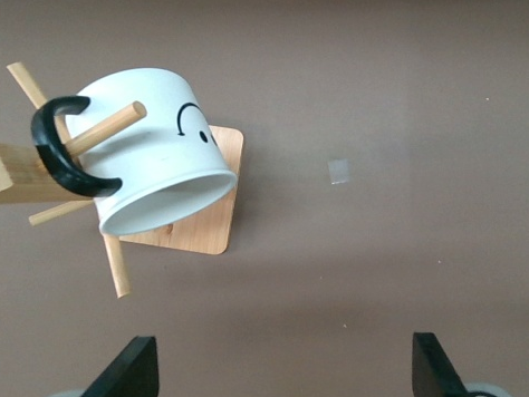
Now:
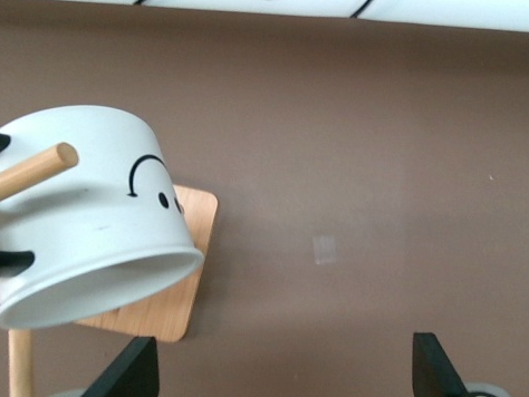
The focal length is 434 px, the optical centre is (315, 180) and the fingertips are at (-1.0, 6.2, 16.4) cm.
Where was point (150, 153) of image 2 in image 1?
[189, 101]
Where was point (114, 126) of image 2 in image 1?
[160, 82]
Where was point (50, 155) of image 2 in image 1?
[129, 110]
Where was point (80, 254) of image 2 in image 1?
[152, 178]
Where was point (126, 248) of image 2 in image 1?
[182, 172]
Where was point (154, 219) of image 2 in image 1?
[198, 150]
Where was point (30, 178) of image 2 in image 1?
[117, 128]
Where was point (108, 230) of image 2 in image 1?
[168, 160]
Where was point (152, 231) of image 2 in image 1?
[198, 159]
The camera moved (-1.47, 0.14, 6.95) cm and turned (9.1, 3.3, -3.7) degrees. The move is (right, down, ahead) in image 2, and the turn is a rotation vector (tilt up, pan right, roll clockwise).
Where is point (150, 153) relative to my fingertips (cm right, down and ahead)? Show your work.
Same point in image 1: (189, 101)
Lens distortion: small
Without the rotation = (189, 101) rotated by (-9.1, -3.3, 3.7) degrees = (167, 161)
Disparity in x = 167 - 150 = 17 px
Pixels from centre = 167 - 315 = -148 px
Depth = (focal length · move right - pixels from centre · move ahead) / disparity = (434 · (-1.47) - (-148) · 6.95) / 17 = (-637.98 - (-1028.6)) / 17 = 390.62 / 17 = 23.0 cm
Right of the camera = (x - centre x) · depth / focal length = (150 - 315) · 23.0 / 434 = -8.7 cm
Down from the camera = (y - centre y) · depth / focal length = (153 - 180) · 23.0 / 434 = -1.4 cm
Offset = (right, down, depth) - fingertips = (-8.7, -1.4, 23.0) - (-1.0, 6.2, 16.4) = (-7.7, -7.6, 6.6) cm
Is that point where the fingertips would close? no
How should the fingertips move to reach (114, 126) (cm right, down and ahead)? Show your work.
Same point in image 1: (160, 82)
Lens distortion: small
Without the rotation = (160, 82) rotated by (-9.1, -3.3, 3.7) degrees = (140, 141)
Disparity in x = 140 - 114 = 26 px
Pixels from centre = 140 - 315 = -175 px
Depth = (focal length · move right - pixels from centre · move ahead) / disparity = (434 · (-1.47) - (-175) · 6.95) / 26 = (-637.98 - (-1216.25)) / 26 = 578.27 / 26 = 22.2 cm
Right of the camera = (x - centre x) · depth / focal length = (114 - 315) · 22.2 / 434 = -10.3 cm
Down from the camera = (y - centre y) · depth / focal length = (126 - 180) · 22.2 / 434 = -2.8 cm
Offset = (right, down, depth) - fingertips = (-10.3, -2.8, 22.2) - (-1.0, 6.2, 16.4) = (-9.3, -9.0, 5.8) cm
Is that point where the fingertips would close? no
